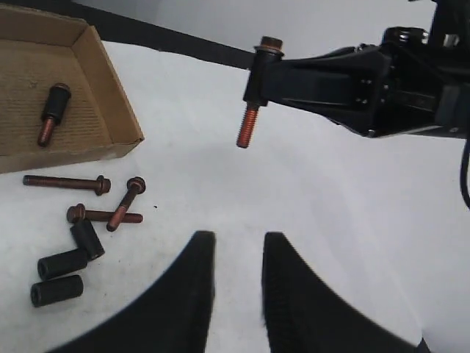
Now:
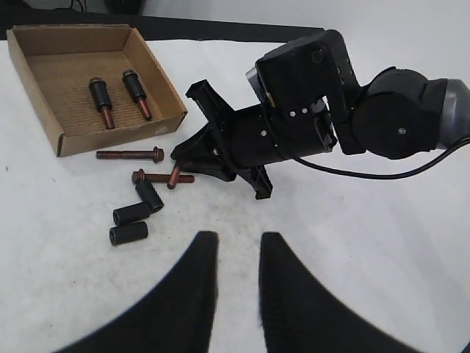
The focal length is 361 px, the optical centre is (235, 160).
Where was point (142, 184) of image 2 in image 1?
[80, 224]
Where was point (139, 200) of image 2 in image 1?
[75, 245]
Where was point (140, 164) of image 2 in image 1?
[79, 196]
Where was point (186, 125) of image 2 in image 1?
[137, 150]
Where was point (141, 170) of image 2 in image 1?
[80, 205]
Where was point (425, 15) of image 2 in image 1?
hidden
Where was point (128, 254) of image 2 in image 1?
[53, 319]
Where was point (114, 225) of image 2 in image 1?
[39, 279]
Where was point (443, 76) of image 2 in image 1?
hidden
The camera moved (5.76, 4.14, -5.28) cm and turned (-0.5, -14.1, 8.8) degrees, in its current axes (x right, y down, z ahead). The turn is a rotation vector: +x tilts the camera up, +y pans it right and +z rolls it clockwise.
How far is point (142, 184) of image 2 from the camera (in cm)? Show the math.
Same point in image 1: (80, 224)
Lens distortion: small
With the camera's turn undone = (80, 224) rotated by (0.5, 14.1, -8.8) degrees = (187, 231)
Disparity in y = 231 - 184 = 47 px
Pixels from centre = 231 - 160 = 71 px
Depth = (focal length · move down - pixels from centre · move ahead) / disparity = (361 · 4.14 - 71 · (-5.28)) / 47 = (1494.54 - (-374.88)) / 47 = 1869.42 / 47 = 39.8 cm
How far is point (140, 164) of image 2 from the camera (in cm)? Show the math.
Same point in image 1: (79, 196)
Lens distortion: small
With the camera's turn undone = (79, 196) rotated by (0.5, 14.1, -8.8) degrees = (182, 206)
Disparity in x = 182 - 140 = 42 px
Pixels from centre = 182 - 235 = -53 px
Depth = (focal length · move right - pixels from centre · move ahead) / disparity = (361 · 5.76 - (-53) · (-5.28)) / 42 = (2079.36 - 279.84) / 42 = 1799.52 / 42 = 42.8 cm
